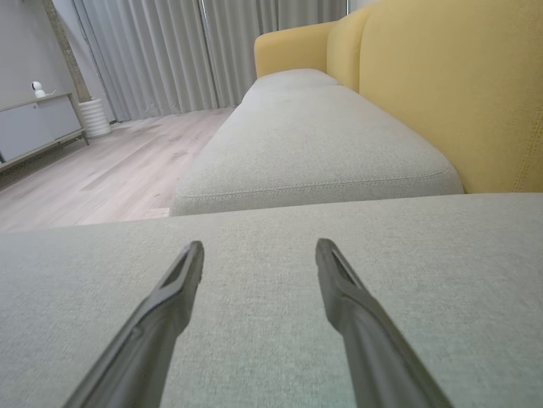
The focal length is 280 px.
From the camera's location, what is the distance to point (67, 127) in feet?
8.066

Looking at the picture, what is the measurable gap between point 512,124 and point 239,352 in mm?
500

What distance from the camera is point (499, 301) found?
18.9cm

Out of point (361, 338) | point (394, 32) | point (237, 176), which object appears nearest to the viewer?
point (361, 338)

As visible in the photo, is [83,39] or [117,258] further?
[83,39]

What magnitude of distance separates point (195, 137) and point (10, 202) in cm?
134.0

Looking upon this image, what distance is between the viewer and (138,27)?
3.235 metres

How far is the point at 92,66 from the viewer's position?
3.340 m

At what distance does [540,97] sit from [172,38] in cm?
370.6

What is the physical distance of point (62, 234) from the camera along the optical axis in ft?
1.184

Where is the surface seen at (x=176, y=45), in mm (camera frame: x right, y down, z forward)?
(-1106, -1846, 3307)

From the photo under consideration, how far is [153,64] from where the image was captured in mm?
3405

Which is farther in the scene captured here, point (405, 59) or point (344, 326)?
point (405, 59)

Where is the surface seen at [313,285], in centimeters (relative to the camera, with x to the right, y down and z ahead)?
(3.2, 6.4, 21.5)

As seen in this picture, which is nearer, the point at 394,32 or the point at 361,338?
the point at 361,338

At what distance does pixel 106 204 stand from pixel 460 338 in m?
1.537

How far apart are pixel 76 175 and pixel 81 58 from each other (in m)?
2.149

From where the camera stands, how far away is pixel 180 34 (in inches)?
128.30

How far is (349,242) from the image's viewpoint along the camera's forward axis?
265mm

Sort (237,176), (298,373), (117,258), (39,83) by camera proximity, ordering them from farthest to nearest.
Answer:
(39,83) → (237,176) → (117,258) → (298,373)

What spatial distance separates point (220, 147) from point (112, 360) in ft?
2.150

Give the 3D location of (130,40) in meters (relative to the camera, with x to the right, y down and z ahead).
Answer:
(-1.657, -1.925, 3.299)

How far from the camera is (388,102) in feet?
3.120
